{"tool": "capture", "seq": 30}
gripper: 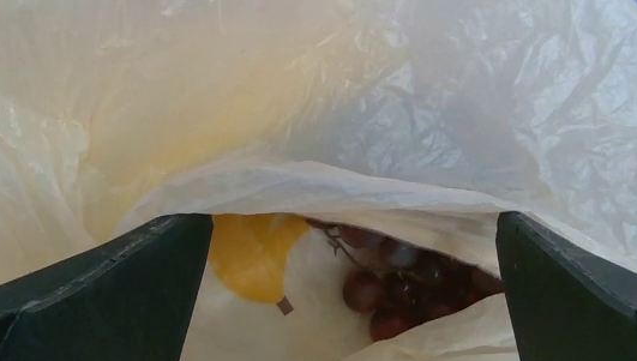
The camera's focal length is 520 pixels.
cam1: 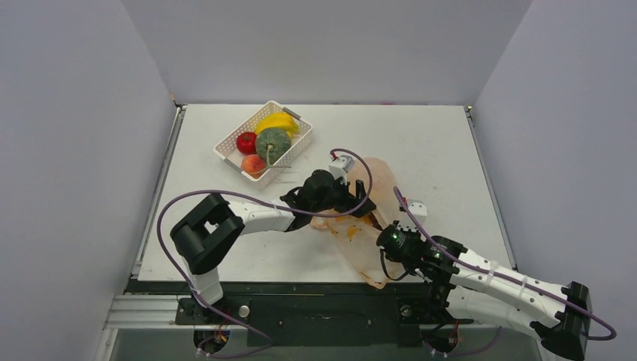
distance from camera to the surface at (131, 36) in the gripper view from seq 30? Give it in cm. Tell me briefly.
Estimated at 22.9 centimetres.
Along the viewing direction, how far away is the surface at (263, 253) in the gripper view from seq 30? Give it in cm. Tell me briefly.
Depth: 23.9 centimetres.
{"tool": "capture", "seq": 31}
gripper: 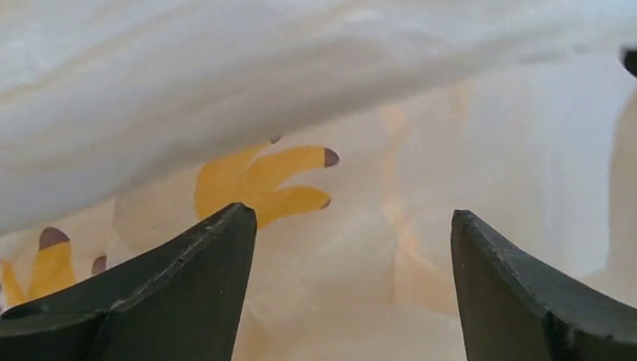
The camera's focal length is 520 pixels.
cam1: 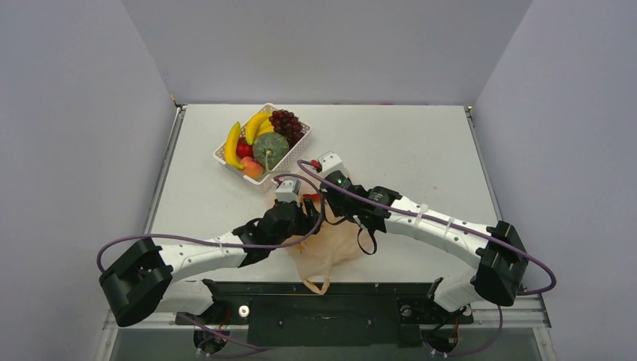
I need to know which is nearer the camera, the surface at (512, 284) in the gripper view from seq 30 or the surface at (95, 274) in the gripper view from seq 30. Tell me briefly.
The surface at (95, 274) in the gripper view from seq 30 is the nearer one.
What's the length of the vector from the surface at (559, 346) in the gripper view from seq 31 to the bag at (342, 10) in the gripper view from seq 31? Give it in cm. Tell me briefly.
Roughly 22.2 centimetres.
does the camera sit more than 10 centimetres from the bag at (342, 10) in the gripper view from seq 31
Yes.
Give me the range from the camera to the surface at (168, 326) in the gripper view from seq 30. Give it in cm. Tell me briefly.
I'd say 12.7 centimetres.
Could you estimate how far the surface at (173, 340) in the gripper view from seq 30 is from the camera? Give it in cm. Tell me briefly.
The camera is 13.1 centimetres from the surface at (173, 340) in the gripper view from seq 30.
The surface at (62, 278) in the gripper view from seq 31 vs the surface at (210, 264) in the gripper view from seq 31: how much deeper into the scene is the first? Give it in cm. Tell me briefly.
The surface at (62, 278) in the gripper view from seq 31 is farther by 9.8 centimetres.
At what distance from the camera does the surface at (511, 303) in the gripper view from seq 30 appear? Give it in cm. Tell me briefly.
Looks like 13.0 centimetres.
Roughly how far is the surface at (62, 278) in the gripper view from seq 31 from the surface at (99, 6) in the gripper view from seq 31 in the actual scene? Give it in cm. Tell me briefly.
It's about 11.3 centimetres.
